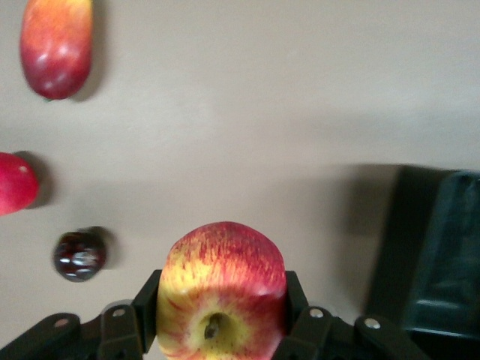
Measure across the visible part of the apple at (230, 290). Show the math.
Real size ~ 5.8 cm
Edge pixels: (158, 290), (286, 290)
Size in the image = 286 - 158 = 128 px
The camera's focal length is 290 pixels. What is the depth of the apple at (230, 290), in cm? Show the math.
Distance = focal length * real size / size in the image = 290 * 5.8 / 128 = 13.1 cm
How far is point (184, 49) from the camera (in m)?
0.329
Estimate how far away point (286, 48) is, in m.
0.325
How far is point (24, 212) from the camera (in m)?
0.381
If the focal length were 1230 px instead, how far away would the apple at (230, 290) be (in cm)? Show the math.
Distance = focal length * real size / size in the image = 1230 * 5.8 / 128 = 55.7 cm
